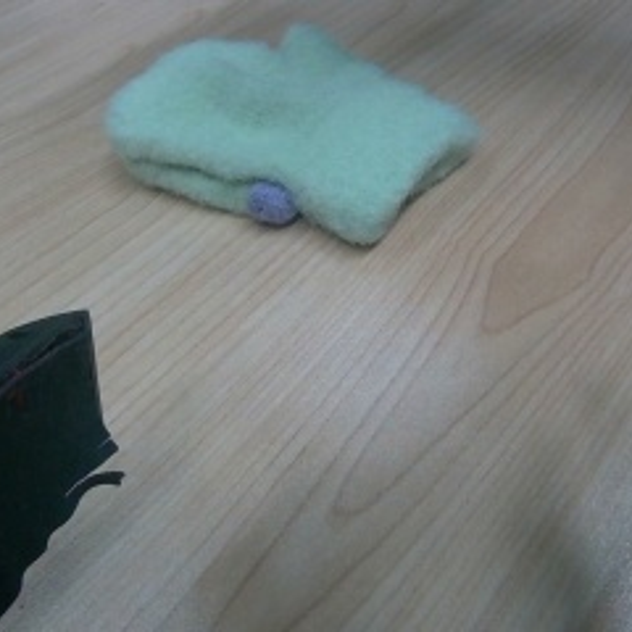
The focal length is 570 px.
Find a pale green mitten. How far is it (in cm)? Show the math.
Location: (280, 132)
Endpoints: (142, 76), (442, 176)
Apparent span = √((442 - 142)² + (176 - 76)²) = 316 px
Actual span ≈ 10.7 cm
Distance from the camera = focal length · actual span / apparent span = 570 · 10.7 / 316 = 19.3 cm
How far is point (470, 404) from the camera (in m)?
0.131
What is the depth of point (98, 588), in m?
0.113
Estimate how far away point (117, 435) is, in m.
0.136
